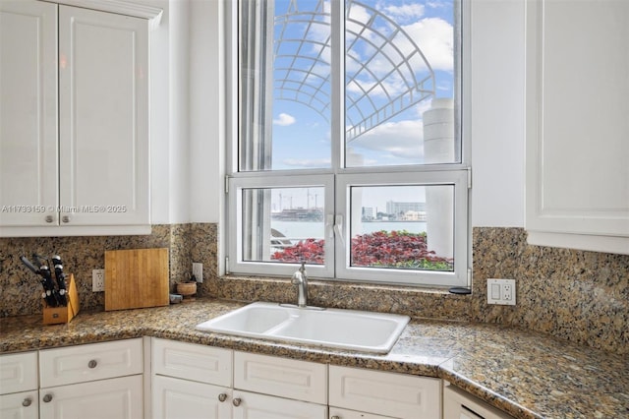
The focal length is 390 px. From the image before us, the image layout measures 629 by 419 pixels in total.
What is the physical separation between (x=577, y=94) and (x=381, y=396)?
1.14 metres

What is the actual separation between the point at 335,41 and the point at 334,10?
0.58 feet

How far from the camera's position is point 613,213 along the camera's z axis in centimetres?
106

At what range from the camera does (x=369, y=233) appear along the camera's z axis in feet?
6.91

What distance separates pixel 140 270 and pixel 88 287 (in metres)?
0.28

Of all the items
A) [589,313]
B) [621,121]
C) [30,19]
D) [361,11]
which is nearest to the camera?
[621,121]

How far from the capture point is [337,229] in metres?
2.10

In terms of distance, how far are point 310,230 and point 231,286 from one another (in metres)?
0.55

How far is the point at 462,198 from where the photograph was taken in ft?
6.13

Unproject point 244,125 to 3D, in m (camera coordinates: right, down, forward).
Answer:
(-0.43, -0.52, 2.39)

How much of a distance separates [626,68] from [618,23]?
0.44 ft

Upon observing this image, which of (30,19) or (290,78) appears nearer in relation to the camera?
(30,19)

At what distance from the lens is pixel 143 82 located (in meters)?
1.92

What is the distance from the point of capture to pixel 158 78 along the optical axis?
216 cm

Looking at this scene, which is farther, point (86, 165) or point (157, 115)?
point (157, 115)

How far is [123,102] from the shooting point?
1.89 m

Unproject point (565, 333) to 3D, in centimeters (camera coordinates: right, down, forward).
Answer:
(98, 49, 152)

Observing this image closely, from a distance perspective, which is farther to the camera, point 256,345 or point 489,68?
point 489,68

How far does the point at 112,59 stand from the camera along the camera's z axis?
6.15 ft

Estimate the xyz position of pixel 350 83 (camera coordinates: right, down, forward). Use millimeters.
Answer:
(199, -702, 2160)

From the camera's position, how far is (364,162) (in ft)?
6.95

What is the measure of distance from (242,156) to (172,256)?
0.71m

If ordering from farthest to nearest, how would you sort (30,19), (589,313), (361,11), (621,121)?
1. (361,11)
2. (30,19)
3. (589,313)
4. (621,121)
